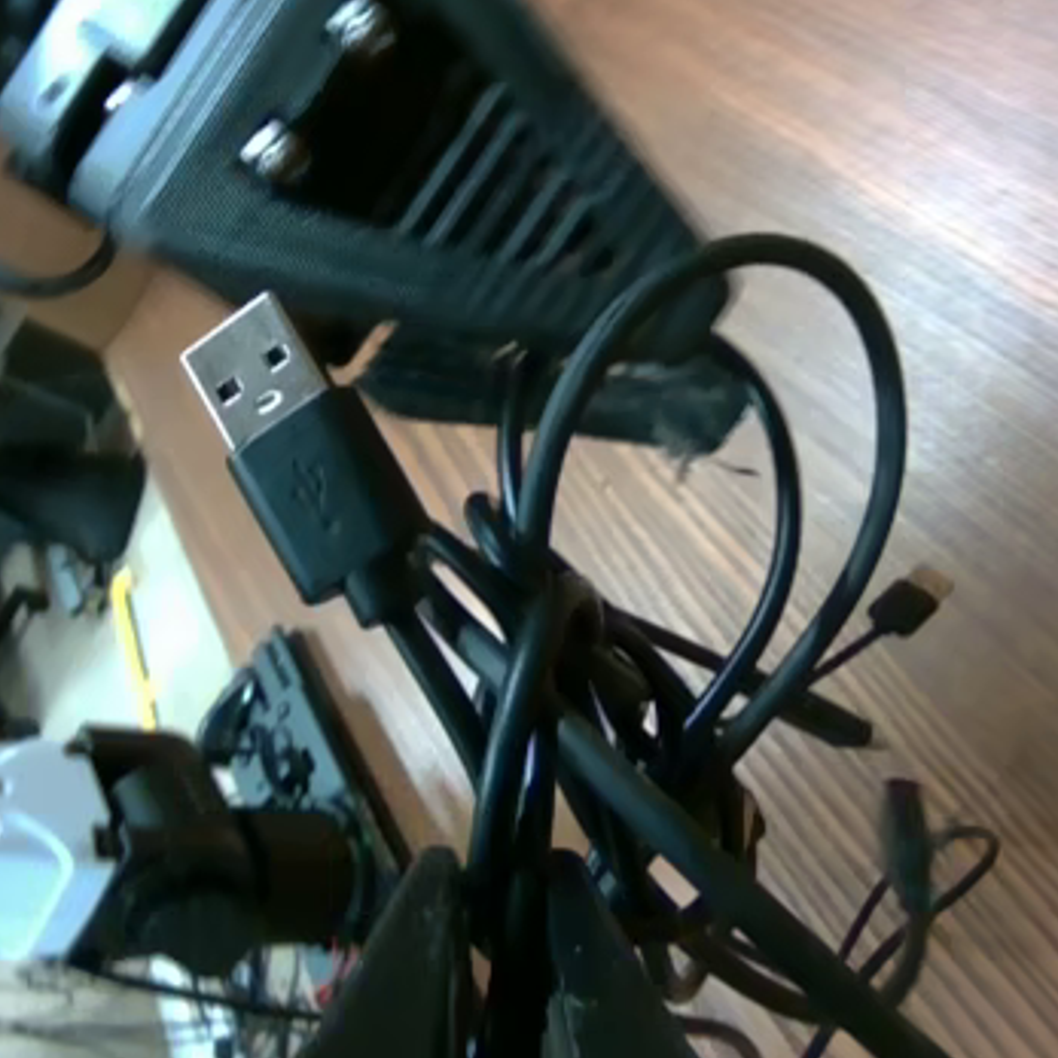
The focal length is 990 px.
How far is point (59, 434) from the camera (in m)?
2.374
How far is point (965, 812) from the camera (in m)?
0.327
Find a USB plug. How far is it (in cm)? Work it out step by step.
Pixel: (315, 468)
Edge pixels: (250, 501), (375, 431)
Apparent size = sqrt((375 - 250)**2 + (501 - 431)**2) = 143 px
Physical size ~ 1.6 cm
Depth = focal length * physical size / apparent size = 990 * 1.6 / 143 = 11.1 cm
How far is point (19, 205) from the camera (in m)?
0.726
